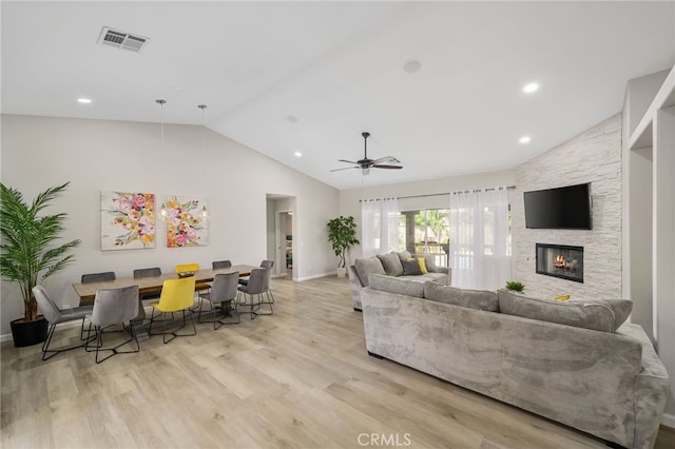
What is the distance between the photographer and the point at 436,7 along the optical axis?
2.67 metres

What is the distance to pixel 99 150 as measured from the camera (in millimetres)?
4785

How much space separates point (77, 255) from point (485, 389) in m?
5.90

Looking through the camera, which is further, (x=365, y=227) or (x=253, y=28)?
(x=365, y=227)

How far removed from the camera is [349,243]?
894 centimetres

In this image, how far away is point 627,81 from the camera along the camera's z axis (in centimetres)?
320

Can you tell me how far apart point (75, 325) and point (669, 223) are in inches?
283

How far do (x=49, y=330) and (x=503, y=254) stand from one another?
813 cm

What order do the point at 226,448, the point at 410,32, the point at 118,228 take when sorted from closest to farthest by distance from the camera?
the point at 226,448 < the point at 410,32 < the point at 118,228

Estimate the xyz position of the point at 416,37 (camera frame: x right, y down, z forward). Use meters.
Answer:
(0.83, -1.98, 3.01)

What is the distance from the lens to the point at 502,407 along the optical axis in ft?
7.77

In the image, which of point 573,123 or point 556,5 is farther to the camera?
point 573,123

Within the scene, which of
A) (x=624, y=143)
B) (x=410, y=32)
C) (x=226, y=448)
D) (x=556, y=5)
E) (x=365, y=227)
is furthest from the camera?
(x=365, y=227)

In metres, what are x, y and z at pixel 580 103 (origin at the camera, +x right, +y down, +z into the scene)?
(3.13, -1.55, 3.67)

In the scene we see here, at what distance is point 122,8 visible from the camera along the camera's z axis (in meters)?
2.32

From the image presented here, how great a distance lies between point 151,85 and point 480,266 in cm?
684

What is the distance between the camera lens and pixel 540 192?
5.11 metres

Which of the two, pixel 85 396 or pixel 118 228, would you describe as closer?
pixel 85 396

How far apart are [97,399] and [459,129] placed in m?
5.61

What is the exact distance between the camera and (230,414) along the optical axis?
7.64 feet

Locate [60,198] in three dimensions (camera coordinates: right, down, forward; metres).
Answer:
(-4.31, -0.40, 4.43)

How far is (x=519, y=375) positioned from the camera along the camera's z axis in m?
2.28

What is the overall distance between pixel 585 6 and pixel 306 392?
419 centimetres
